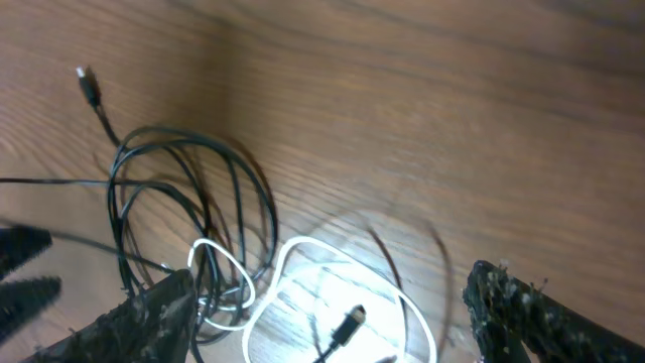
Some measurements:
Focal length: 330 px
(1) Can you tell how much farther the camera is from pixel x=140, y=280 than from pixel x=479, y=168 (centimetres)?
Solution: around 14.2 cm
(2) Can you tell how much farther the camera is from pixel x=144, y=29 than from pixel x=463, y=48 (centimetres)?
Solution: around 12.0 cm
(3) Can you tell how much farther the camera is from pixel x=57, y=31 than from pixel x=456, y=146 (centimetres)?
Solution: around 17.9 cm
